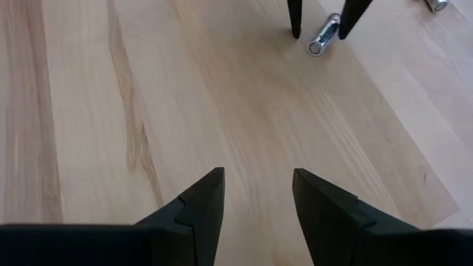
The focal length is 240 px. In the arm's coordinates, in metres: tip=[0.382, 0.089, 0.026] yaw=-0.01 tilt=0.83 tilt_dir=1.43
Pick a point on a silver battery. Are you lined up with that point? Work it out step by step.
Silver battery: at (327, 32)
Spot straight below the gripper: (248, 190)
Gap right in the image ~ 0.070 m
Gap up in the image ~ 0.132 m
Image right, in the arm's axes = (cos(yaw), sin(yaw)) = (cos(-0.01), sin(-0.01)) = (1.000, -0.010)
Image up, in the arm's axes = (-sin(yaw), cos(yaw)) = (0.010, 1.000)
Move = gap right * image right + gap up * image up = 0.070 * (1.000, -0.010) + 0.132 * (0.010, 1.000) = (0.071, 0.131) m
New position = tip + move = (0.382, 0.089) + (0.071, 0.131) = (0.453, 0.220) m
Length of the move = sqrt(0.071**2 + 0.131**2) = 0.149 m
Lined up (within 0.02 m)? 0.149 >= 0.02, so no
